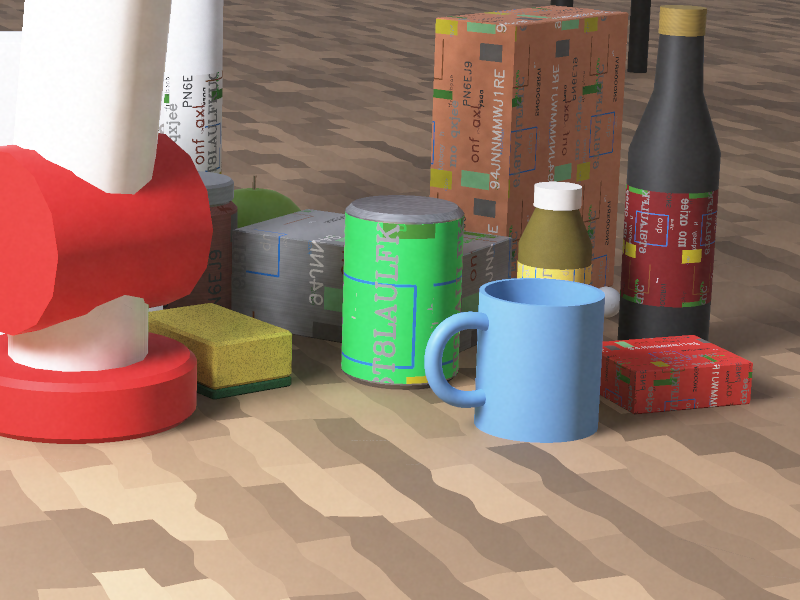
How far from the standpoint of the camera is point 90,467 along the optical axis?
110.9 centimetres

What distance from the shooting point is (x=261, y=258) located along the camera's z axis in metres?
1.40

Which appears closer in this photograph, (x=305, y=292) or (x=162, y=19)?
(x=162, y=19)

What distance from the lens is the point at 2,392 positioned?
114.7cm

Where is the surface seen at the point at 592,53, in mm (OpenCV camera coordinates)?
(140, -179, 1500)

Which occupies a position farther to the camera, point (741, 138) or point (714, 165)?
point (741, 138)

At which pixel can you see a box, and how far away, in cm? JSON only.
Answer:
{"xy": [530, 118], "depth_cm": 144.5}

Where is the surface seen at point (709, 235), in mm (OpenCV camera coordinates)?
(201, -42, 1343)

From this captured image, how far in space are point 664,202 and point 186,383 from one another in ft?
1.13

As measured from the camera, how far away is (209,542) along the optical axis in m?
1.00

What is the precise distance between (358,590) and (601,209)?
656 millimetres

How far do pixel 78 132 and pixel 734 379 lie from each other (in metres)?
0.43

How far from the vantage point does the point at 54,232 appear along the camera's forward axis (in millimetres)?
1110

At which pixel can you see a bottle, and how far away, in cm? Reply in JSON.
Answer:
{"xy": [671, 193], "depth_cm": 132.6}

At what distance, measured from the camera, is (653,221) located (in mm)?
1333

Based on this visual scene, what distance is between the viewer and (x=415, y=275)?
4.126 feet

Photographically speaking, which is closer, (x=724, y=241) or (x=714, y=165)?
(x=714, y=165)

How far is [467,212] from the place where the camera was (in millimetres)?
1460

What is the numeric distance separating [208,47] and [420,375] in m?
0.37
